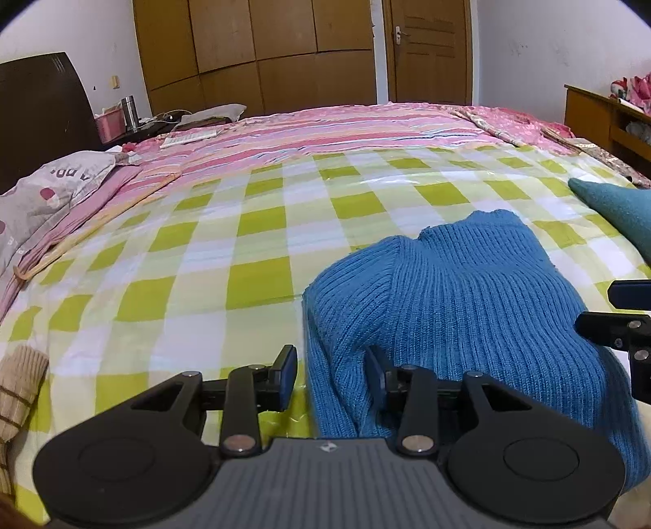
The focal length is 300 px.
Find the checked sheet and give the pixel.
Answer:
(195, 261)

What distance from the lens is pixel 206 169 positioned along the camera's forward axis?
0.592 meters

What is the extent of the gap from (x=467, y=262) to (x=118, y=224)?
0.523m

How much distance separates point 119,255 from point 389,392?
374 millimetres

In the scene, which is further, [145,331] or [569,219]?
[569,219]

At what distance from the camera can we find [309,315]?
0.636 feet

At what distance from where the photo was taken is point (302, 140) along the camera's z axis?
25.89 inches

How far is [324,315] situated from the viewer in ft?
0.567

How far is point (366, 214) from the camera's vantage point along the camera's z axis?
32.9cm

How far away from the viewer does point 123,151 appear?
92.9 cm

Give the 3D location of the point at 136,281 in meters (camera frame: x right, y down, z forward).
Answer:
(-0.198, -0.001, 0.268)

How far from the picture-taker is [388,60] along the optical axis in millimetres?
2134

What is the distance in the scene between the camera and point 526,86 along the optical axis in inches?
66.35

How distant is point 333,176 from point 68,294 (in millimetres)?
395

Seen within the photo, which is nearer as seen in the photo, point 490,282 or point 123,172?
point 490,282

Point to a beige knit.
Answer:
(18, 391)

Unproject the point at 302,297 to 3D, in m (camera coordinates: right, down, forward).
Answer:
(-0.021, 0.011, 0.233)

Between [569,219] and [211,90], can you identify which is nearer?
[569,219]

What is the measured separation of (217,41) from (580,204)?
2244mm
